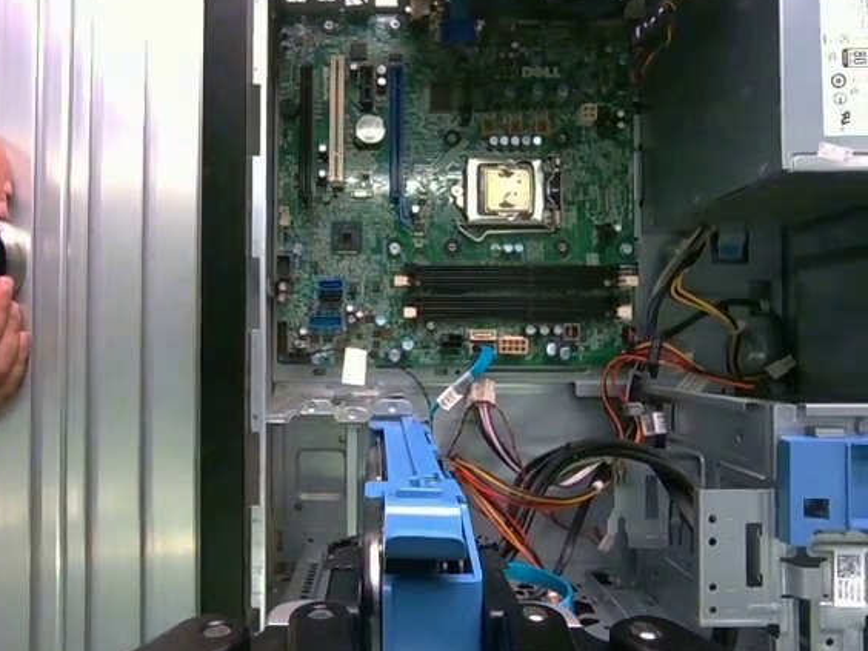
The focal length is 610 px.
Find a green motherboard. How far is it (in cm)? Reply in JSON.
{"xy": [456, 206], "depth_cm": 41.6}
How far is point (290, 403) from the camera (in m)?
0.314
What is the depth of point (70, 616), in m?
0.429
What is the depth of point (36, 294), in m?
0.435
